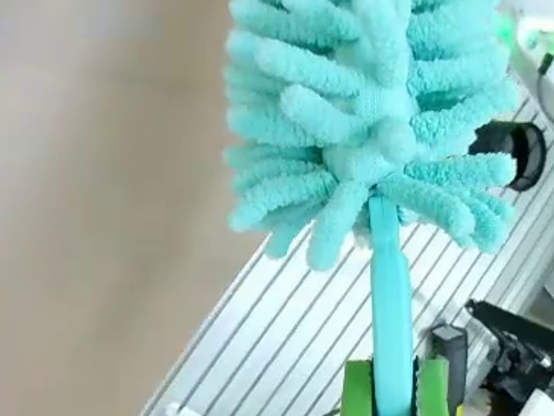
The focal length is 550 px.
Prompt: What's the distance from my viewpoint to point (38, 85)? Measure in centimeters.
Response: 33.4

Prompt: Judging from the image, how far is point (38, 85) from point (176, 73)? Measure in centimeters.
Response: 9.5

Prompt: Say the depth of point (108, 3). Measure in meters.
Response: 0.341

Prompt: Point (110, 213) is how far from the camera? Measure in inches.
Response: 14.6

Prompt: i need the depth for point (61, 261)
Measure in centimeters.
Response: 36.2

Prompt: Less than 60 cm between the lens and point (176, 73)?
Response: Yes.

